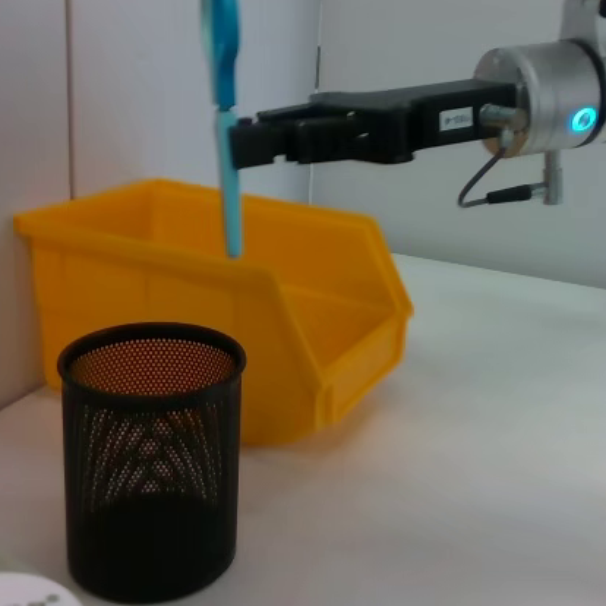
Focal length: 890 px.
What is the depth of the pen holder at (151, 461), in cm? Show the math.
Actual size ~ 7.6 cm
Edges: (63, 463), (237, 463)
Size in pixels = 237 - 63 = 174 px
Distance from the camera = focal length * actual size / size in pixels = 890 * 7.6 / 174 = 38.9 cm
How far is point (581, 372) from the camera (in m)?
0.686
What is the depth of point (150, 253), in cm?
51.3
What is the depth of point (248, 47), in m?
0.792
